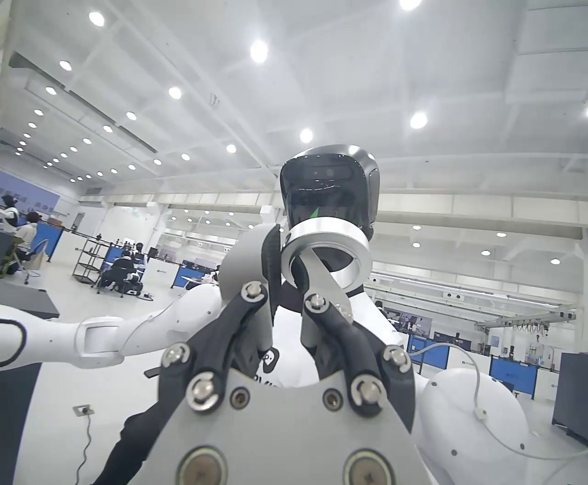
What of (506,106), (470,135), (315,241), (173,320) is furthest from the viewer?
(470,135)

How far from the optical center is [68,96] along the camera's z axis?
16.760 ft

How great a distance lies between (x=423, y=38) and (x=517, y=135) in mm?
2645

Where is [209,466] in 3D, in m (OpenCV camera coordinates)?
(-0.018, 0.051, 0.047)

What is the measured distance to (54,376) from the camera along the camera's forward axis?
1649 millimetres

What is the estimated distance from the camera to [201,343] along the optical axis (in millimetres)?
75

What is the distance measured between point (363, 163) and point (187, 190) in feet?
28.54

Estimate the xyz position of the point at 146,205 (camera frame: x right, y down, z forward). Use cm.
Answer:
(-484.3, -137.9, 747.9)

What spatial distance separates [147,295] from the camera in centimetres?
539.2

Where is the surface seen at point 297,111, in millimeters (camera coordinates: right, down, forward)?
(231, -2751, 4445)

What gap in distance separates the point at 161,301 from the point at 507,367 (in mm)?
7483

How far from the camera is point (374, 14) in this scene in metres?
2.72

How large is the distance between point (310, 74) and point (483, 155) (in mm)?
3776

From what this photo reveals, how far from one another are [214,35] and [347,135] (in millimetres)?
3022

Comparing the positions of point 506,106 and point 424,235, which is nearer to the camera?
point 506,106

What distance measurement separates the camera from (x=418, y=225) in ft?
20.56

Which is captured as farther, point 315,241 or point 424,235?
point 424,235

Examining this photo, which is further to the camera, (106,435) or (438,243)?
(438,243)

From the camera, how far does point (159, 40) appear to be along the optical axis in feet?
11.79

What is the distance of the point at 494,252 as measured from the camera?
19.933 ft

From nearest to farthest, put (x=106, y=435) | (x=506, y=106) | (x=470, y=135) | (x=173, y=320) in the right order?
(x=173, y=320) < (x=106, y=435) < (x=506, y=106) < (x=470, y=135)

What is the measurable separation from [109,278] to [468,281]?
386.16 inches

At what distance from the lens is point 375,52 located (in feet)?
10.38
